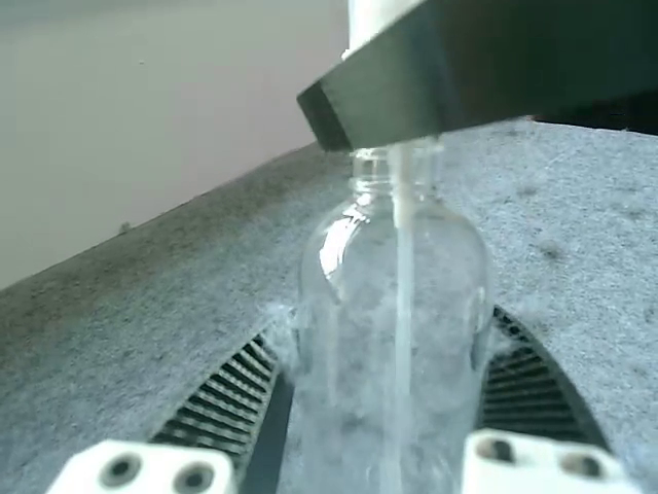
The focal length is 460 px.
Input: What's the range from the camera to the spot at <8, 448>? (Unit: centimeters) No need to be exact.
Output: approx. 27 centimeters
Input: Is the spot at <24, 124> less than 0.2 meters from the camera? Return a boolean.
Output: false
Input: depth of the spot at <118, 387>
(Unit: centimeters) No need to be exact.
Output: approx. 30 centimeters
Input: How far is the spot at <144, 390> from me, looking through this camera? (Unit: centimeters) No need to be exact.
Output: approx. 29 centimeters
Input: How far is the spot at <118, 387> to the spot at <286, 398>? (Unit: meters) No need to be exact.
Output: approx. 0.23 meters
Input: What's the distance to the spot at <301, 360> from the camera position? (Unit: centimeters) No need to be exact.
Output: approx. 11 centimeters
